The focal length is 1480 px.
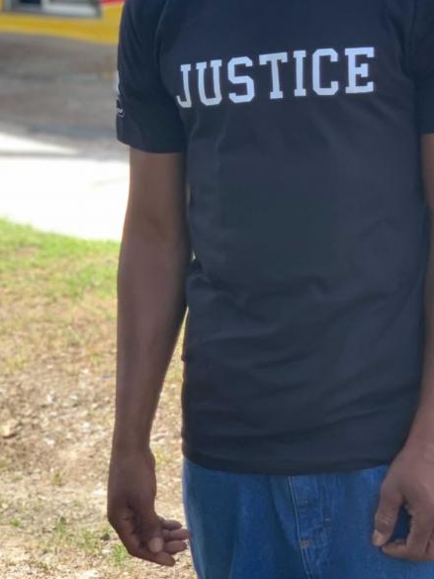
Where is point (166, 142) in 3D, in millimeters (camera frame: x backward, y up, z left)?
(-2222, 221, 76)

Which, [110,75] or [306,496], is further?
[110,75]

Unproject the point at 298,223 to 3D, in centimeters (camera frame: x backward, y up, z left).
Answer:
(-201, 9, -11)

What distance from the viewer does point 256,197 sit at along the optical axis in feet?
6.67

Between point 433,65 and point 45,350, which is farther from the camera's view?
point 45,350

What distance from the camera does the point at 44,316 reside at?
6.08m

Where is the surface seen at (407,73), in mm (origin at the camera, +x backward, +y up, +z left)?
(-2007, 295, -261)

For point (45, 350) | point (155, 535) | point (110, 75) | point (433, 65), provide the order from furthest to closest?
point (110, 75), point (45, 350), point (155, 535), point (433, 65)

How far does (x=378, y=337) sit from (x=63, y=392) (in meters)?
3.38

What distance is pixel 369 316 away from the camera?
79.6 inches

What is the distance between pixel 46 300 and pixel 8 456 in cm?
155

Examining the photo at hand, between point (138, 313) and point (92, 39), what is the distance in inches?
566

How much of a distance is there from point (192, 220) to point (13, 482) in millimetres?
2618

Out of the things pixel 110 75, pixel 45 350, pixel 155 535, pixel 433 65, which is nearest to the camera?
pixel 433 65

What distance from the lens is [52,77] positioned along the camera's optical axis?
44.5 ft

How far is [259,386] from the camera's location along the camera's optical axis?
2.05 m

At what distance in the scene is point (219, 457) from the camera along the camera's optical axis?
2120 millimetres

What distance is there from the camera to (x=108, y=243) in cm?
725

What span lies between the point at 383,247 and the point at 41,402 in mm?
3350

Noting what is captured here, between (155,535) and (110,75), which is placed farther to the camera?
(110,75)

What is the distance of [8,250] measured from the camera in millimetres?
7099

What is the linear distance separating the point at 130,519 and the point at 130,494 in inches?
1.9

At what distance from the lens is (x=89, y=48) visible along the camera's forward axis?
1567 cm
